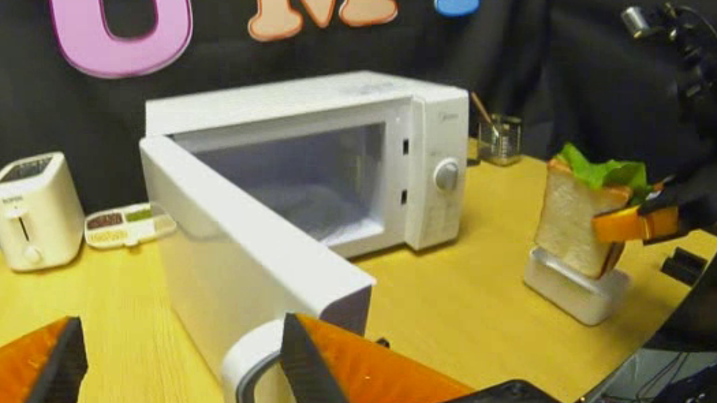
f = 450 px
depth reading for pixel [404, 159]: 59.7 cm
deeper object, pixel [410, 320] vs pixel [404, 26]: Pixel [404, 26]
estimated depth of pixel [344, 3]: 83.1 cm
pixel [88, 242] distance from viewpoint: 63.5 cm
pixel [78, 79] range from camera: 67.0 cm
